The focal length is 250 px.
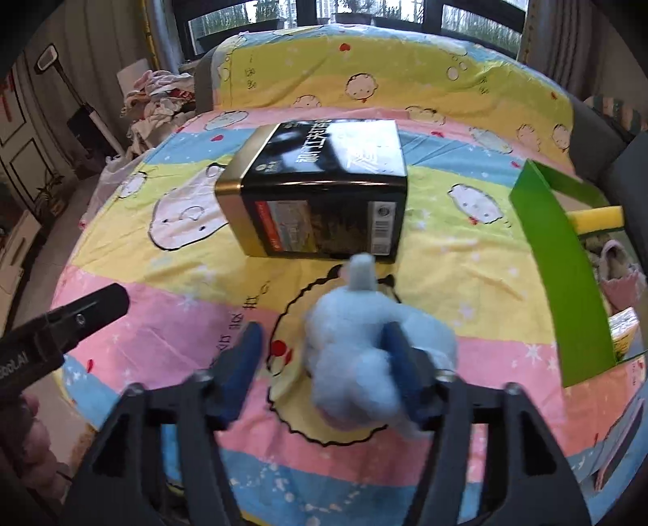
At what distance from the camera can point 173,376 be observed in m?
0.16

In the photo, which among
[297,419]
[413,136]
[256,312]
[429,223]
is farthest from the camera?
[413,136]

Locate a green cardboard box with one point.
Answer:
(563, 259)

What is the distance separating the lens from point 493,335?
0.17 metres

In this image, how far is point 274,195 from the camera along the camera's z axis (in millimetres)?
169

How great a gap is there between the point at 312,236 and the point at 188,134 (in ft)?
1.45

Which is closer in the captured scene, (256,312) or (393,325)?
(393,325)

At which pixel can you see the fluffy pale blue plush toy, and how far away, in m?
[357,348], 0.103 m

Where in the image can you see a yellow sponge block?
(595, 217)

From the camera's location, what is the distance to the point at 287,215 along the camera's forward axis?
7.20 inches

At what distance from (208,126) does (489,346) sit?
0.60 meters

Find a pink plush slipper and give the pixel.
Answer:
(620, 275)

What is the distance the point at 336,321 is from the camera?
0.375 feet

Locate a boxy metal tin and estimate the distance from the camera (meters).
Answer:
(320, 190), 0.162 meters

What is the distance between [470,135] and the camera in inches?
14.82

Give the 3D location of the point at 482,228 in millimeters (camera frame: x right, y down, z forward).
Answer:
(182, -43, 246)

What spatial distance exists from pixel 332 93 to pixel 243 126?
222 mm

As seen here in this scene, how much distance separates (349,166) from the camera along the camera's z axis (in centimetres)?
16.2

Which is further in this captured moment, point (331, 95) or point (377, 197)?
point (331, 95)

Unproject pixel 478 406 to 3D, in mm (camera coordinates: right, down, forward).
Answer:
(50, 46, 60)

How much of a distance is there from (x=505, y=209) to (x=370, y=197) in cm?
23.5

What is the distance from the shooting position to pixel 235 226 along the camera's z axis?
203 millimetres
